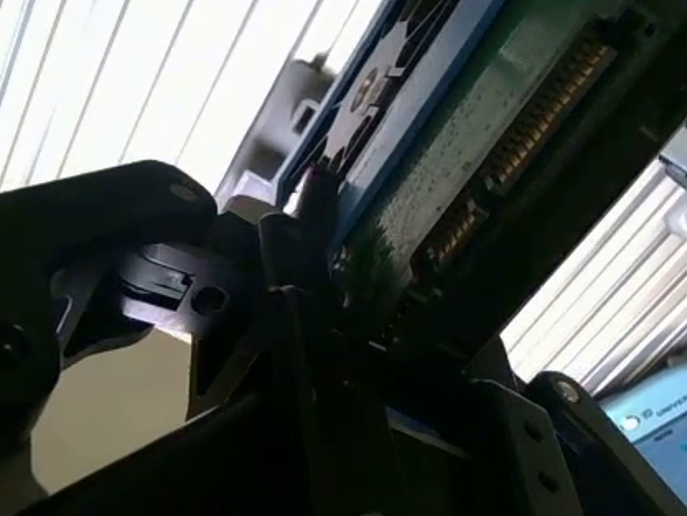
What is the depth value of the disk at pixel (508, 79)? 0.103 m
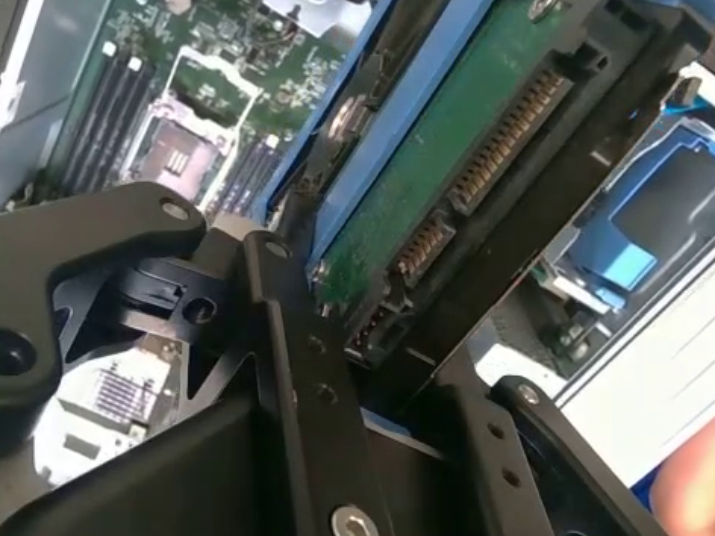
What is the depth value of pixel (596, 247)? 0.404 m
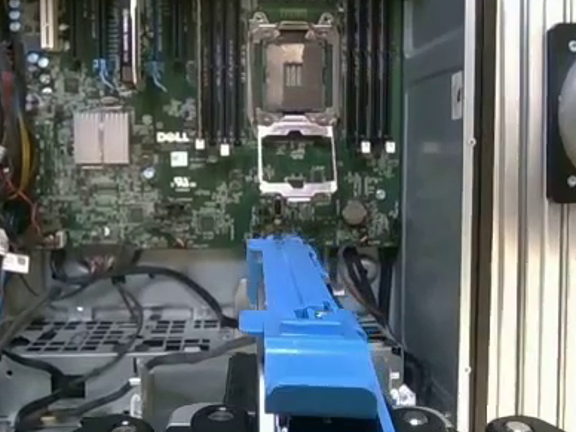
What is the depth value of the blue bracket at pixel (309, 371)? 0.108 m
